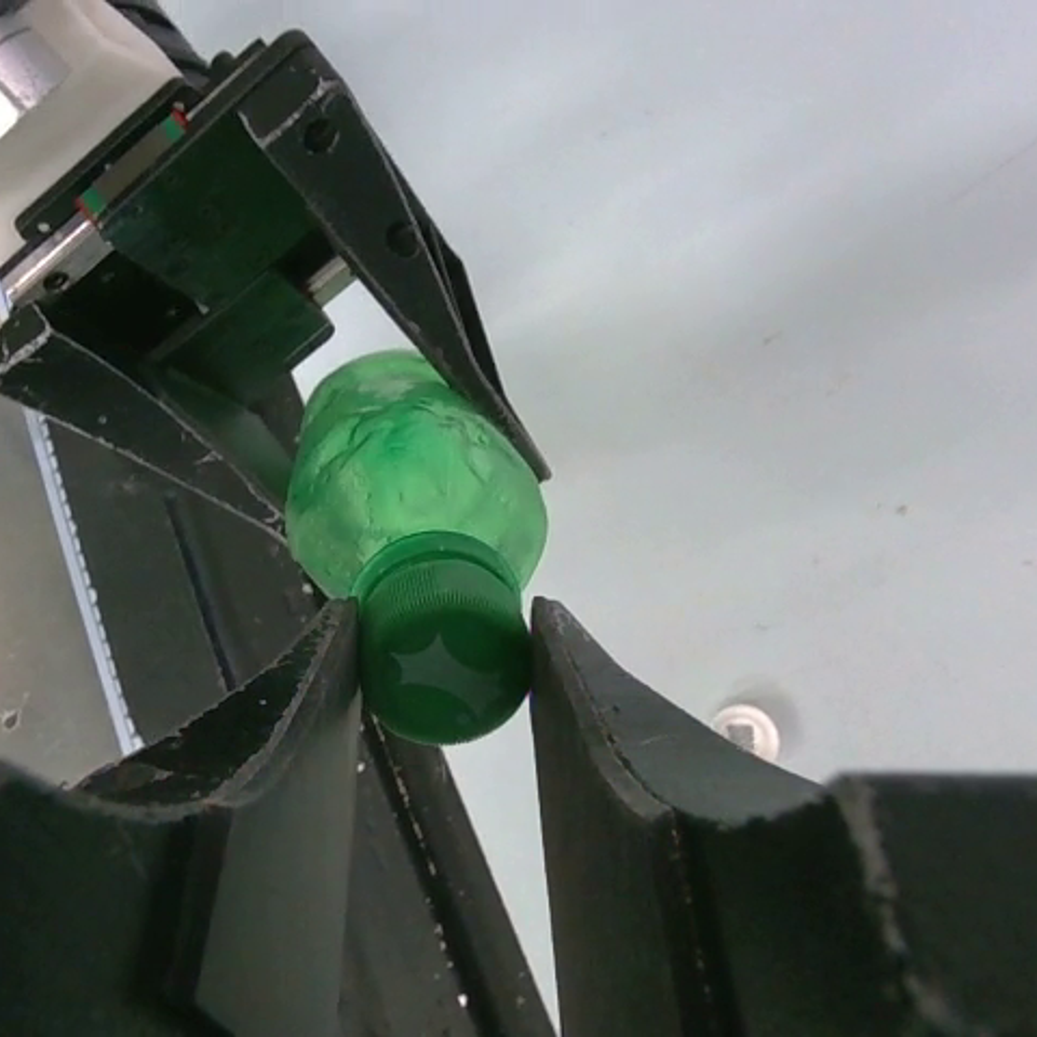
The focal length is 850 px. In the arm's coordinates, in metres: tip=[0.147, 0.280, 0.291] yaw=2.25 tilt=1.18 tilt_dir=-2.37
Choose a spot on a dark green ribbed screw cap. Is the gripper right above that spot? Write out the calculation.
Dark green ribbed screw cap: at (443, 660)
Spot straight below the gripper: (445, 619)
Error right in the picture ≈ 0.003 m
Error up in the picture ≈ -0.009 m
Picture right, in the arm's axes = (cos(yaw), sin(yaw)) = (cos(2.25), sin(2.25)) = (-0.628, 0.778)
Picture up, in the arm's axes = (-sin(yaw), cos(yaw)) = (-0.778, -0.628)
Move = error right × picture right + error up × picture up = 0.003 × (-0.628, 0.778) + (-0.009) × (-0.778, -0.628) = (0.005, 0.008) m
Goal = tip + move = (0.147, 0.280) + (0.005, 0.008) = (0.152, 0.288) m
Distance to move = √(0.005² + 0.008²) = 0.009 m
Lined up (within 0.02 m)? 0.009 < 0.02, so yes
